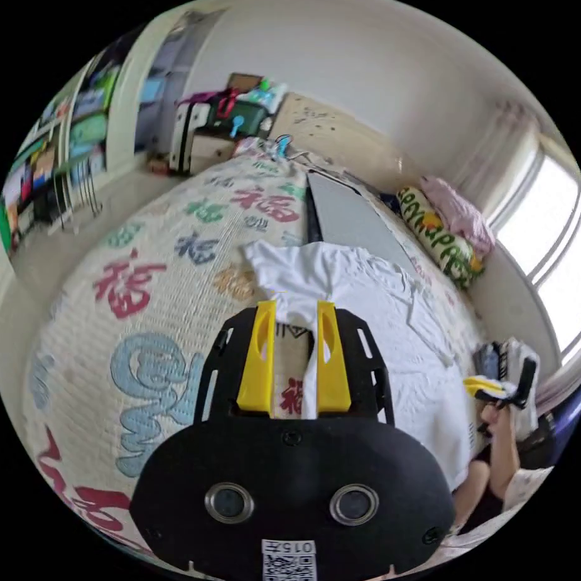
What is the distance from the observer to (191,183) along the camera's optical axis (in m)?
0.810

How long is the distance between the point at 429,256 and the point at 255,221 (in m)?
2.126

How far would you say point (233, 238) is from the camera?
23.72 inches

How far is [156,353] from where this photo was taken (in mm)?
299

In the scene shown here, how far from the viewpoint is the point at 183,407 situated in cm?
25.9

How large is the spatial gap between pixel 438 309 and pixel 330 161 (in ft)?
8.479

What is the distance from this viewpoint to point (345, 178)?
93.10 inches

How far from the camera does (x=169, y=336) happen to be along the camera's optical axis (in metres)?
0.334

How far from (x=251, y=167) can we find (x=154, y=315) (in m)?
1.418

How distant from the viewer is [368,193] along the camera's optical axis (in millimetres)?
2299

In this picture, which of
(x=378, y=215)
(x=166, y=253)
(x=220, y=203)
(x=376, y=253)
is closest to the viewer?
(x=166, y=253)

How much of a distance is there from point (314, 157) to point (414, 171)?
1.883 meters

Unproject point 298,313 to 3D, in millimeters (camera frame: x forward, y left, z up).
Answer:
(493, -23, -63)

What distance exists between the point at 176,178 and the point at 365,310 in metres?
3.276

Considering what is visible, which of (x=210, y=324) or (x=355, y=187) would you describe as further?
(x=355, y=187)

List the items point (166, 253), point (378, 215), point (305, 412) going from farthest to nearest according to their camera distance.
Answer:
point (378, 215)
point (166, 253)
point (305, 412)

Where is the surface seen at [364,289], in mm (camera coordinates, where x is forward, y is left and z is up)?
(649, -286, 7)

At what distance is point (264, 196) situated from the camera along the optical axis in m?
0.929

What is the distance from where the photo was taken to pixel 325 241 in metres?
0.769

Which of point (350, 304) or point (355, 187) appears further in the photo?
point (355, 187)

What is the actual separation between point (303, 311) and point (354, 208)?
1246 mm

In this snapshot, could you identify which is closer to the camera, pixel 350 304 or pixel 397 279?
pixel 350 304

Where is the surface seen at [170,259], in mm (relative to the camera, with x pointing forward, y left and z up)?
(455, 356, 96)
